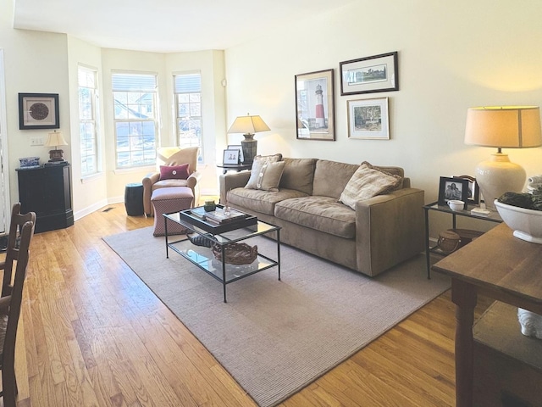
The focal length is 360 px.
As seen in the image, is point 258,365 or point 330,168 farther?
point 330,168

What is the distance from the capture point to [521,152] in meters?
2.92

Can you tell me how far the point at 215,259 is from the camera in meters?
3.18

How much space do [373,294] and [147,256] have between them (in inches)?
88.7

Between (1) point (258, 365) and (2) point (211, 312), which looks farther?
(2) point (211, 312)

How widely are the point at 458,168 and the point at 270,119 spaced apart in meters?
2.85

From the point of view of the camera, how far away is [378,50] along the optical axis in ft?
12.5

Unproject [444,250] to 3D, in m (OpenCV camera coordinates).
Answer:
(1.39, 0.38, 2.93)

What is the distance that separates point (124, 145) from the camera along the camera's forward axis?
250 inches

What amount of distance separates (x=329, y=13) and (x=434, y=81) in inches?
63.5

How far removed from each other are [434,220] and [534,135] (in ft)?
4.25

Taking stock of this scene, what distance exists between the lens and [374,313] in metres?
2.51

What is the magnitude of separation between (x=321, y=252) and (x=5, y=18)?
4.68 meters

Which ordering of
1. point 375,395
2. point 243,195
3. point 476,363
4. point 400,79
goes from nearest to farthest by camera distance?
point 476,363 < point 375,395 < point 400,79 < point 243,195

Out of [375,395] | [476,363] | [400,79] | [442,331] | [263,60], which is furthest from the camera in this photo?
[263,60]

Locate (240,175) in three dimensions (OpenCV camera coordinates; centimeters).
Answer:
(-40, -37, 482)

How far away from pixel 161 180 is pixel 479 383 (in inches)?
194

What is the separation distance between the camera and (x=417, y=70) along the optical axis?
3.50 meters

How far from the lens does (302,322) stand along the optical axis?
2.41m

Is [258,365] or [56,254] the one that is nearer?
[258,365]

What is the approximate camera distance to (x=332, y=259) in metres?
3.30

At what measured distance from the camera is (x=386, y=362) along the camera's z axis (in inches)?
79.0

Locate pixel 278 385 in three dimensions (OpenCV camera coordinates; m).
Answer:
(0.04, 0.92, 1.84)
